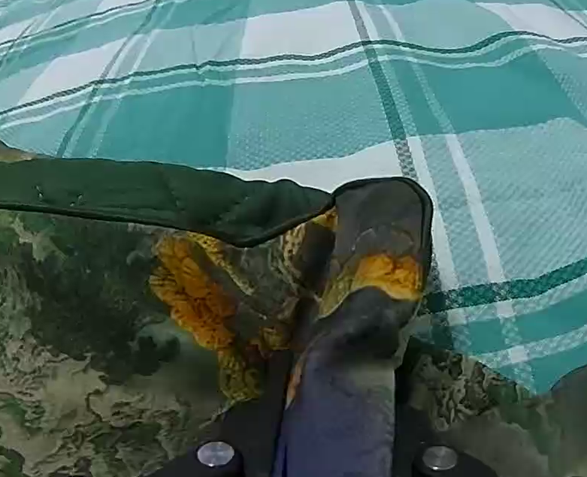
<question>Depth check: which is nearer the camera, point column 242, row 289 or point column 86, row 147?</question>
<answer>Of the two, point column 242, row 289 and point column 86, row 147, the one nearest the camera is point column 242, row 289.</answer>
<question>Find the checked cover. Give the pixel, then the depth in cm.</question>
<answer>column 558, row 101, 20 cm</answer>
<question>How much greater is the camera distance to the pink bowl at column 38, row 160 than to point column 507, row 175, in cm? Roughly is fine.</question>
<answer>The camera can't see the pink bowl from here.</answer>
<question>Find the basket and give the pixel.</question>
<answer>I can't tell, because I don't see any basket.</answer>
